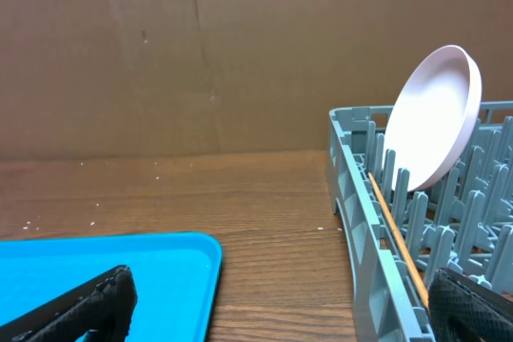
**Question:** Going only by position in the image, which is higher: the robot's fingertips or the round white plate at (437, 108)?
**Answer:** In the image, the round white plate at (437, 108) appears higher than the robot's fingertips.

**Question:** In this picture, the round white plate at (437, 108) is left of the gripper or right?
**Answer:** Right, as far as I can tell.

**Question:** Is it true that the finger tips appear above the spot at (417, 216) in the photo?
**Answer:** No.

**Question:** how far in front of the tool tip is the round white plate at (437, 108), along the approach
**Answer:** Estimated 31.3 centimeters.

